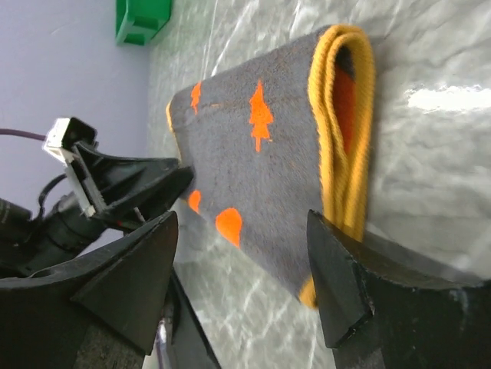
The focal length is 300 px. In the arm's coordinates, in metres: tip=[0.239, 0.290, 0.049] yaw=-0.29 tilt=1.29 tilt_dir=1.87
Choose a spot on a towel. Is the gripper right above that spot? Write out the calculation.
Towel: pixel (271, 132)
Going straight down, the gripper lands at: (294, 218)
Offset right in the image ≈ -0.015 m
Offset up in the image ≈ 0.049 m
Image right, in the arm's axes = (cos(yaw), sin(yaw)) = (cos(-0.29), sin(-0.29)) = (0.958, -0.286)
Image up, in the arm's axes = (-sin(yaw), cos(yaw)) = (0.286, 0.958)
Move = offset right · image right + offset up · image up = -0.015 · (0.958, -0.286) + 0.049 · (0.286, 0.958) = (0.000, 0.051) m
Target = tip + move = (0.239, 0.290) + (0.000, 0.051) = (0.239, 0.341) m
Length of the move = √(0.000² + 0.051²) = 0.051 m
Lined up (within 0.02 m)? 0.051 ≥ 0.02, so no
